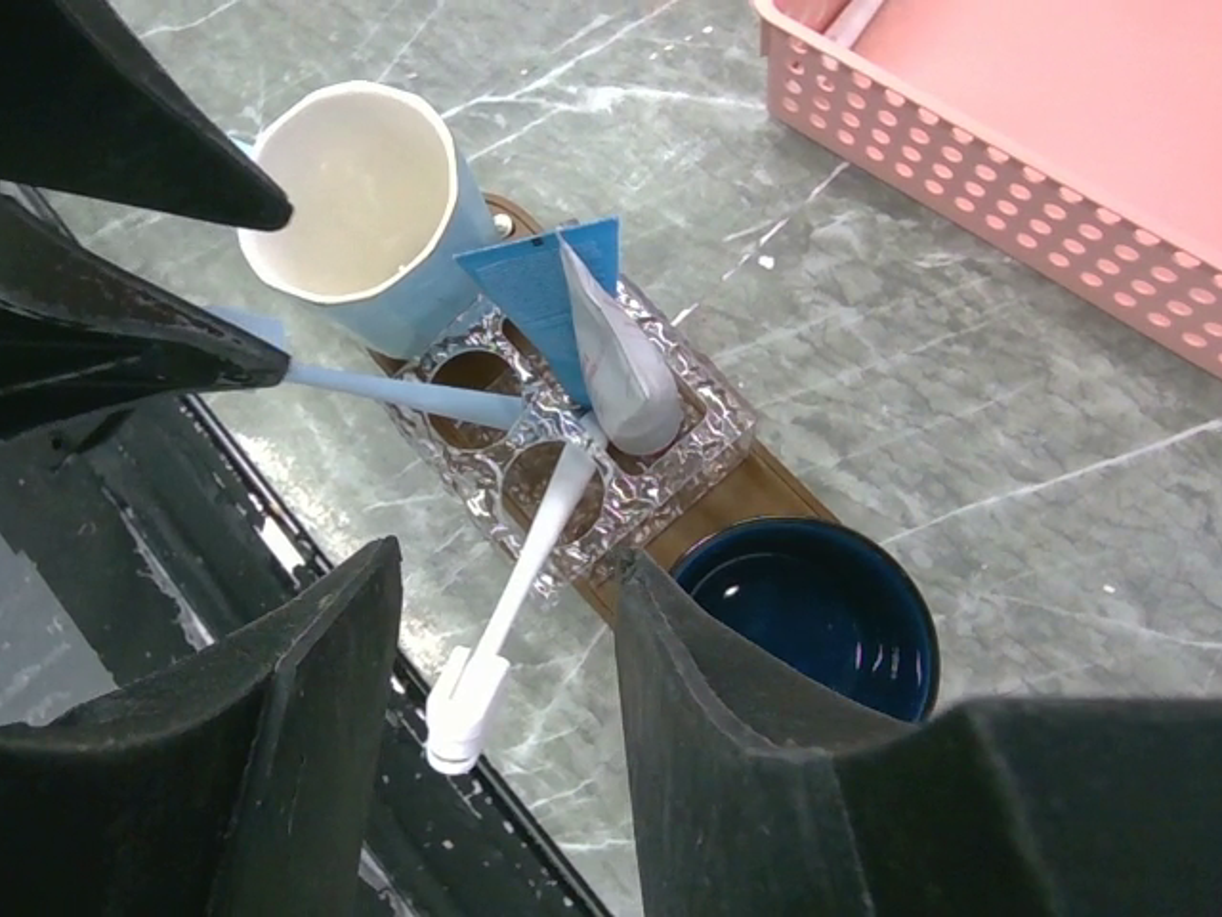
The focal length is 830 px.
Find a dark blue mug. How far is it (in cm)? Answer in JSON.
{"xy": [808, 591], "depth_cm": 33.1}
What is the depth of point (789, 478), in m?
0.351
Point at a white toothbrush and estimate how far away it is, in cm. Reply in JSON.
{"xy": [466, 692], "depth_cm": 21.4}
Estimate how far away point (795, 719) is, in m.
0.071
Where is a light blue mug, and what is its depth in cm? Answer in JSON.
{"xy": [359, 151], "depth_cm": 31.5}
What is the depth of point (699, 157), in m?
0.408
